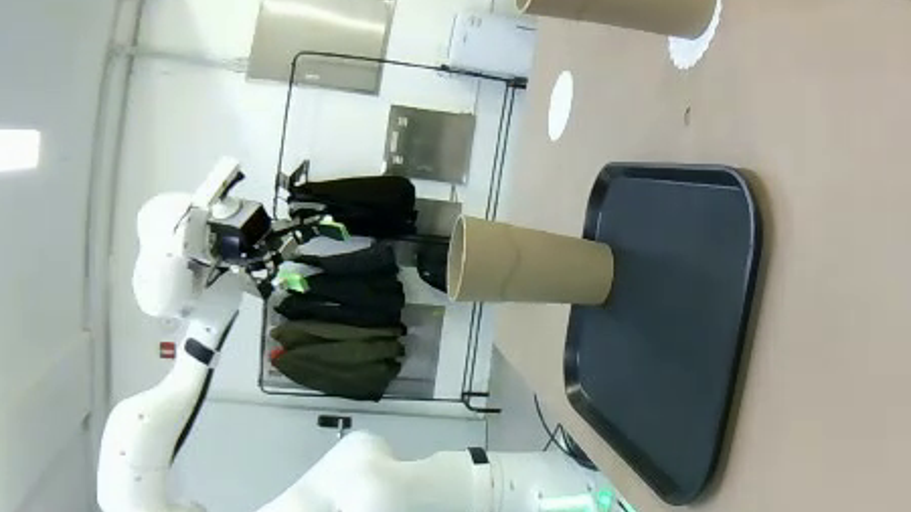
<question>How much does the tan cup at (503, 262) measure along its longest side? In inches, please. Number only.</question>
<answer>6.6</answer>
<question>With the gripper opened to 1.4 inches, will the tan cup at (503, 262) fit between the fingers?</question>
<answer>No</answer>
